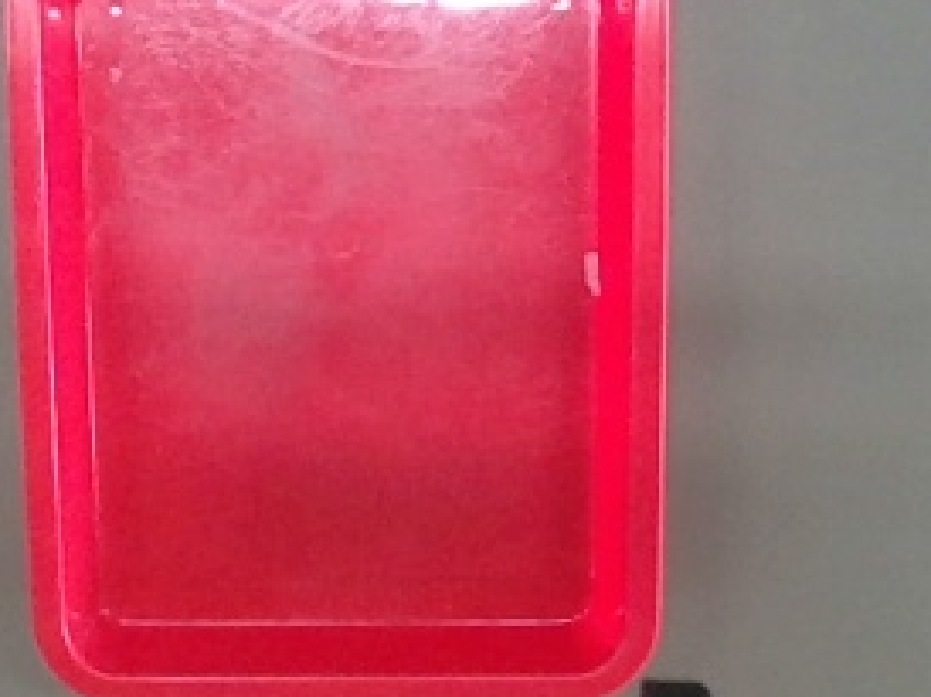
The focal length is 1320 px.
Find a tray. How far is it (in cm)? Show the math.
Position in the image: (327, 328)
Opposite edges: (17, 305), (666, 300)
Size in pixels = √((666 − 17)² + (305 − 300)²) = 649 px
Physical size ≈ 26.5 cm
Depth = focal length × physical size ÷ size in pixels = 1320 × 26.5 ÷ 649 = 53.9 cm
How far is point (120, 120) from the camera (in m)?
0.558
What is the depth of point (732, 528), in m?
0.572
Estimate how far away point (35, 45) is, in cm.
52.9
